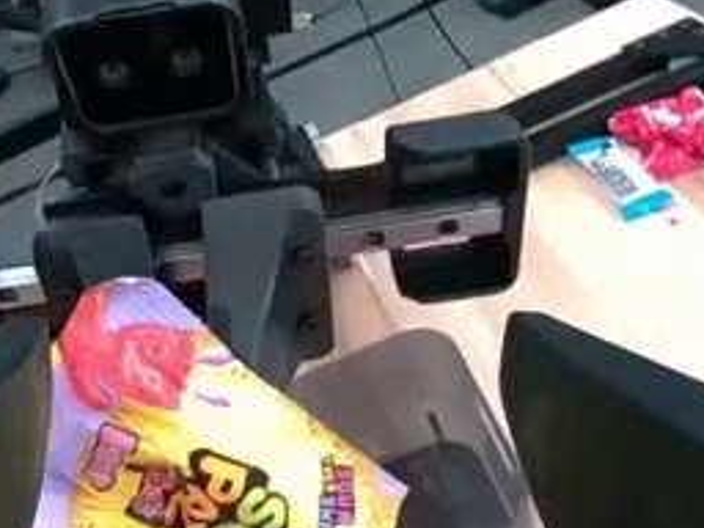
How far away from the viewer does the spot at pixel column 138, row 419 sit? 0.160 meters
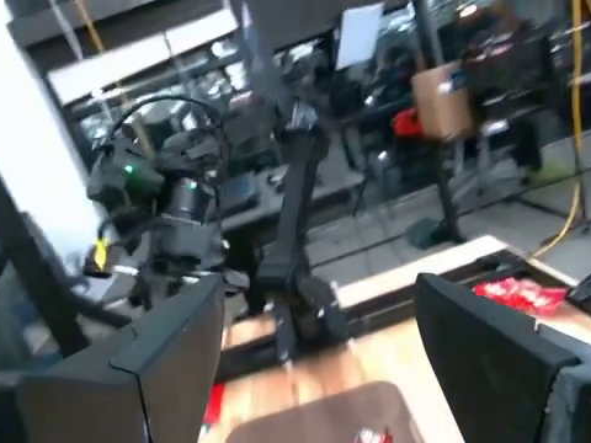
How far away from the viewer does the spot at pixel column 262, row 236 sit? 1.042 meters
